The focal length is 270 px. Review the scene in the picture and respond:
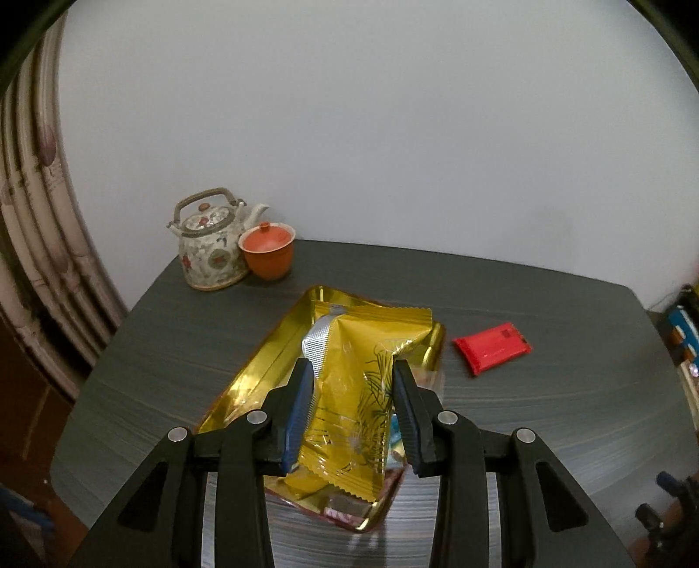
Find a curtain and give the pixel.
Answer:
[31,245]

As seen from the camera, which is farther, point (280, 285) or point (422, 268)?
point (422, 268)

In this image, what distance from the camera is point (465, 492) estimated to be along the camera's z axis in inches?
1.78

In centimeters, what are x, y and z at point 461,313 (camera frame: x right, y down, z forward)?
(17.1, 2.9, 38.9)

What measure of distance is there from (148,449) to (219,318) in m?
0.219

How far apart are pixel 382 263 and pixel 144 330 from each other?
42.8 cm

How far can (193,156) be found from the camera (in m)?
0.420

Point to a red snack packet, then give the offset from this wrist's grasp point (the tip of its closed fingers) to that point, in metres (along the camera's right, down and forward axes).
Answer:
[492, 348], offset (0.191, 0.037, 0.191)

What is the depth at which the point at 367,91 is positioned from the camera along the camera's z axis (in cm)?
33.5

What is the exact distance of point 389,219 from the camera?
1.581ft

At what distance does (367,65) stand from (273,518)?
1.923ft

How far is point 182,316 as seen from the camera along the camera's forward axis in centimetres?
36.6

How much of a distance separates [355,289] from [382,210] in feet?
0.526

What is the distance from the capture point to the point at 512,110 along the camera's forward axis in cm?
30.9

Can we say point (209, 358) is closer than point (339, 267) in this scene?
Yes

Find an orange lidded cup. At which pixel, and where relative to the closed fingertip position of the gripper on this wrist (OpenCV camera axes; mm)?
[268, 249], offset (-121, -101, 251)

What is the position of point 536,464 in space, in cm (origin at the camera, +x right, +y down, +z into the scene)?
(5.0, 4.6, 4.9)

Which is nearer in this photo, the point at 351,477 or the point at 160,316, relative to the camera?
the point at 351,477

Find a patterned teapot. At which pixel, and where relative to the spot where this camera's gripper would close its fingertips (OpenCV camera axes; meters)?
(210, 245), offset (-0.216, -0.111, 0.241)

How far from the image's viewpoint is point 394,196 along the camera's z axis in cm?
45.2

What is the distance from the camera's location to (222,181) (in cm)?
45.9

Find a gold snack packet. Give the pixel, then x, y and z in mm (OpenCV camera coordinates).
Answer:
(358, 393), at (4, 42, 110)
